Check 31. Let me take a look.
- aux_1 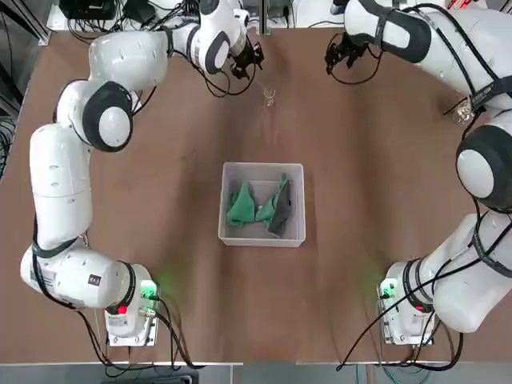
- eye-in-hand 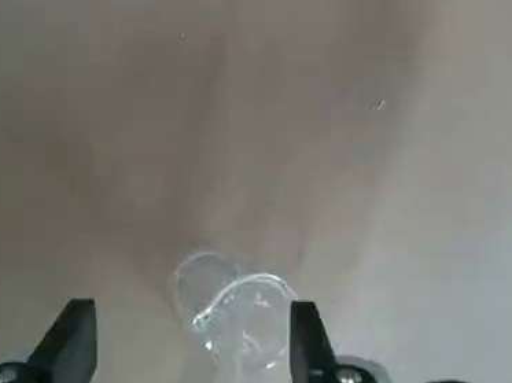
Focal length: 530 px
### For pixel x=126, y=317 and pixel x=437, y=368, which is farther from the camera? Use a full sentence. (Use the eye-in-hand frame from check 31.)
Between pixel x=126, y=317 and pixel x=437, y=368, the greater distance from the camera belongs to pixel x=437, y=368.

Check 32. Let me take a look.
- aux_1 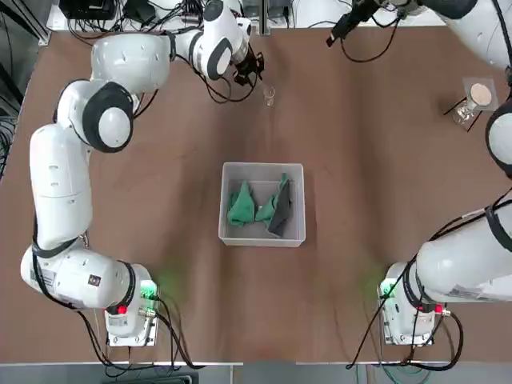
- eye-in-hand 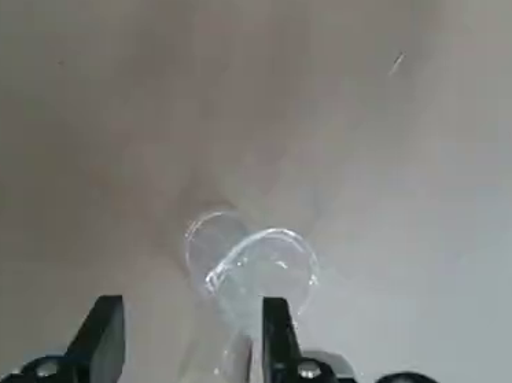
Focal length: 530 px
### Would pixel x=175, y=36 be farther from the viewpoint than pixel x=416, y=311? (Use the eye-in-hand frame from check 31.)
No.

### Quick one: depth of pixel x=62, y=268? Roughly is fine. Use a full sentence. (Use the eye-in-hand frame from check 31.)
The depth of pixel x=62, y=268 is 260 millimeters.

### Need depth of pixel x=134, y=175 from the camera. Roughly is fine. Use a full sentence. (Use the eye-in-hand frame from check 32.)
The distance from the camera to pixel x=134, y=175 is 260 millimeters.

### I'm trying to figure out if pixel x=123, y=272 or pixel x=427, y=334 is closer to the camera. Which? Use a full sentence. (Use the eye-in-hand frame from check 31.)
Comparing pixel x=123, y=272 and pixel x=427, y=334, the smaller distance from the camera belongs to pixel x=123, y=272.

